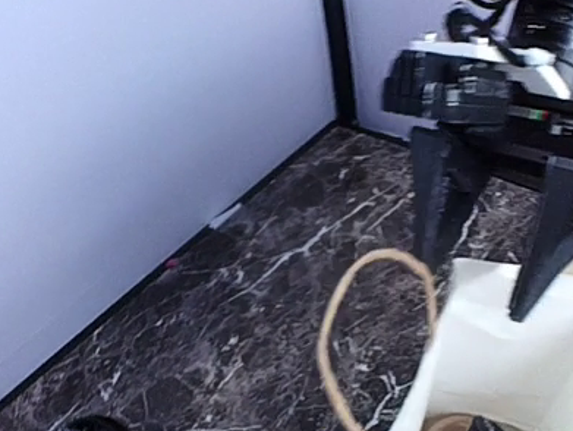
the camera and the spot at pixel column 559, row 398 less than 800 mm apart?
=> yes
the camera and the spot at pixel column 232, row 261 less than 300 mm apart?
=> no
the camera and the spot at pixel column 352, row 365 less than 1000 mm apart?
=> yes
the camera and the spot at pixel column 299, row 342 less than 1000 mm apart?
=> yes
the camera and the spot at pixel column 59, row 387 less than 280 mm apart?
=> no
